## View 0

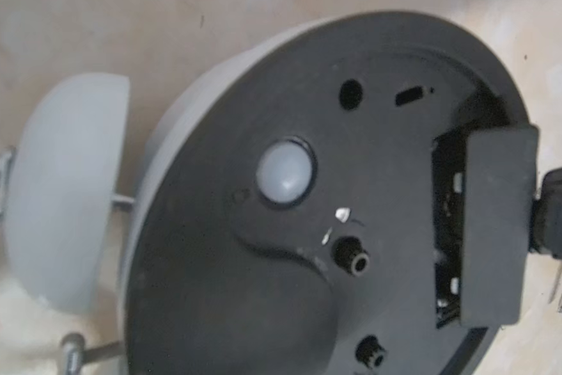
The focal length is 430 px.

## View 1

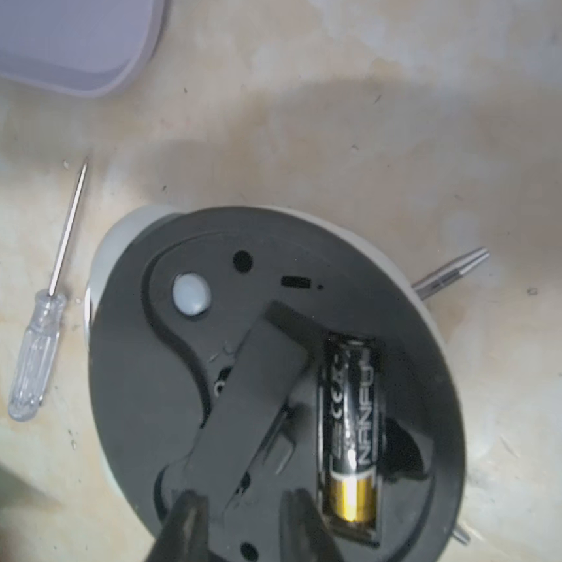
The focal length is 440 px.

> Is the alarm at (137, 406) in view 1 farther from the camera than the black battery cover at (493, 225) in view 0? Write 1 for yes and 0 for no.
1
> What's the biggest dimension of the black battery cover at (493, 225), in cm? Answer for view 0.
Approximately 5 centimetres.
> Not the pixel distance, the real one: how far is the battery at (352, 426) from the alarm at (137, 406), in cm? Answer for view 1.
Approximately 7 centimetres.
